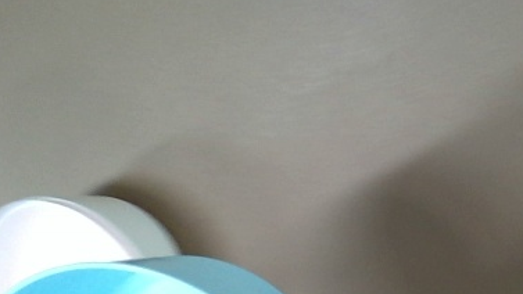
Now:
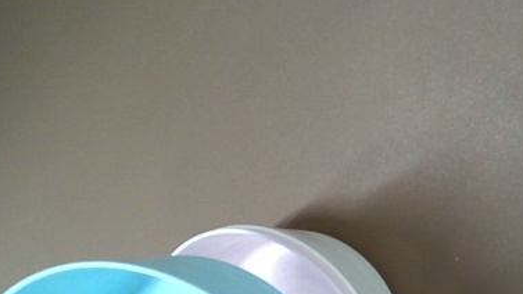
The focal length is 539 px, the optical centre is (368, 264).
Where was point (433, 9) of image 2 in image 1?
[196, 54]
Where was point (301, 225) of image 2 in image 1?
[102, 191]
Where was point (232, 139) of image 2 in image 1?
[49, 120]
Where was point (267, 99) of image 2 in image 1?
[76, 94]
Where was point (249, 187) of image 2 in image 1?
[65, 160]
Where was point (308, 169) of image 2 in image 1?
[111, 153]
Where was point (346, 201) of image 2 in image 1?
[139, 181]
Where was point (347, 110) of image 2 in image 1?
[138, 115]
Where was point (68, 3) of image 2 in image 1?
out of view
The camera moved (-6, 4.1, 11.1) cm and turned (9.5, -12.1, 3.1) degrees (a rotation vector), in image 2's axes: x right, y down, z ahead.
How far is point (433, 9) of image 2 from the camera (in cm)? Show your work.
Same point in image 1: (196, 54)
Lens distortion: small
Corrected for the turn = (196, 54) rotated by (-9.5, 12.1, -3.1) degrees = (313, 164)
Shift in y = 164 − 9 = 155 px
Pixels from centre = 164 − 264 = -100 px
Depth = (focal length × move down − pixels from centre × move ahead) / shift = (539 × 4.1 − (-100) × 11.1) / 155 = (2209.9 − (-1110)) / 155 = 3319.9 / 155 = 21.4 cm
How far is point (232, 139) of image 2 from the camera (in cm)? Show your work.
Same point in image 1: (49, 120)
Lens distortion: small
Corrected for the turn = (49, 120) rotated by (-9.5, 12.1, -3.1) degrees = (189, 234)
Shift in y = 234 − 139 = 95 px
Pixels from centre = 234 − 264 = -30 px
Depth = (focal length × move down − pixels from centre × move ahead) / shift = (539 × 4.1 − (-30) × 11.1) / 95 = (2209.9 − (-333)) / 95 = 2542.9 / 95 = 26.8 cm
